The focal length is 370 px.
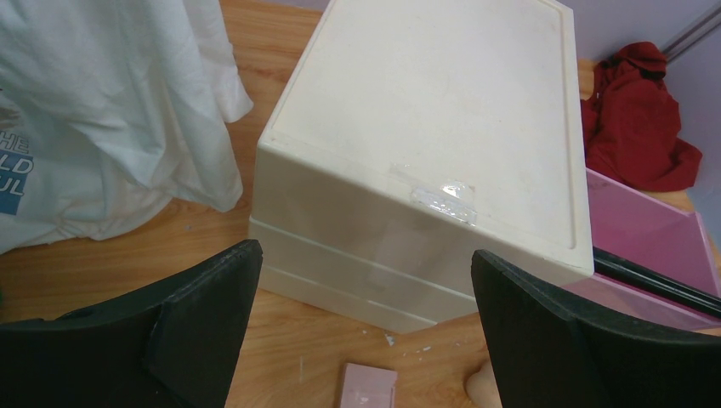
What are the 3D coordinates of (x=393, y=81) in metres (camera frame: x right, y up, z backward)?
(0.014, 0.067, -0.194)

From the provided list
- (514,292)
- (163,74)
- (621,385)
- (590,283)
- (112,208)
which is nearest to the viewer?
(621,385)

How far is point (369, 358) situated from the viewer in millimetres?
363

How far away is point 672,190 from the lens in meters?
0.637

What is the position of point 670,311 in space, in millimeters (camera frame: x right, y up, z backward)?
(172, -59, -205)

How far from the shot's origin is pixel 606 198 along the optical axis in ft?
0.768

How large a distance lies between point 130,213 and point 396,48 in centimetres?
23.4

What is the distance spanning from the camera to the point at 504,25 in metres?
0.251

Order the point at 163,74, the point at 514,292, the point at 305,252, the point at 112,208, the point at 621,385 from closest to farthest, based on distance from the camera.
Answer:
the point at 621,385
the point at 514,292
the point at 163,74
the point at 305,252
the point at 112,208

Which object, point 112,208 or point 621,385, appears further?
point 112,208

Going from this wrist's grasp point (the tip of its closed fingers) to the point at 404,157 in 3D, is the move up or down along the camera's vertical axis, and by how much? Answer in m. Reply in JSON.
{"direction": "up", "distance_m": 0.042}

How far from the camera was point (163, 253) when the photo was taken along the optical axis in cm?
34.4

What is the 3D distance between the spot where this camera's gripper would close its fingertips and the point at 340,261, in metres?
0.094

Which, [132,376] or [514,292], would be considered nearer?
[132,376]

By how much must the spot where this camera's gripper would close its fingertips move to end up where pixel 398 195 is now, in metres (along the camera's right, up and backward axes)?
(0.015, 0.024, -0.014)

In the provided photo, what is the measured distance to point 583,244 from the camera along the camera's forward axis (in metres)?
0.183

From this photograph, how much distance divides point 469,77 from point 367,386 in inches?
11.05

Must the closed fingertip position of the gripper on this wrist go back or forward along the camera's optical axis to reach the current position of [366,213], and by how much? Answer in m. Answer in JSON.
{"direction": "forward", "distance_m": 0.029}

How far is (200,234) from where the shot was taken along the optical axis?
36.2 centimetres

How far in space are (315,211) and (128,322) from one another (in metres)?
0.124

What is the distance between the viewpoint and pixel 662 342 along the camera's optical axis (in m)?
0.055

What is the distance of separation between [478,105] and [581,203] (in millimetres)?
77

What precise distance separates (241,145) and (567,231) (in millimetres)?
347

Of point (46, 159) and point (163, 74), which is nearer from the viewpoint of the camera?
point (163, 74)

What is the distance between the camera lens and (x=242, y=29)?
0.488 meters

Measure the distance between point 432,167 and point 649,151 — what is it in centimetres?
69.1

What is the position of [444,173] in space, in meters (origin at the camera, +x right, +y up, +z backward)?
(0.037, 0.016, -0.177)
